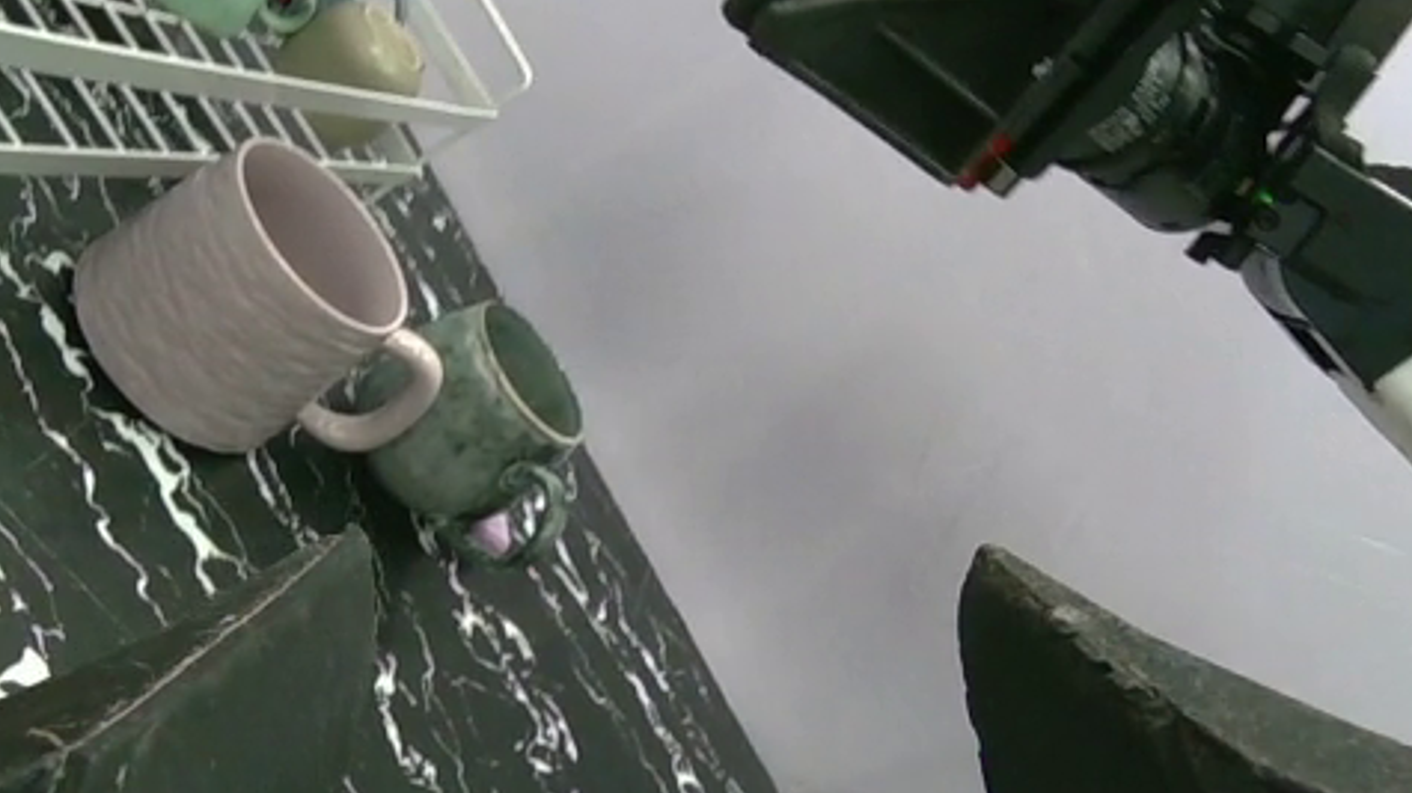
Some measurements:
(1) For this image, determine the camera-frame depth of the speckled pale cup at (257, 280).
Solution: 41.1 centimeters
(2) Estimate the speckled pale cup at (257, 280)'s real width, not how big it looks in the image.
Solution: 12.0 centimeters
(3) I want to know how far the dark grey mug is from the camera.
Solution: 51.8 centimeters
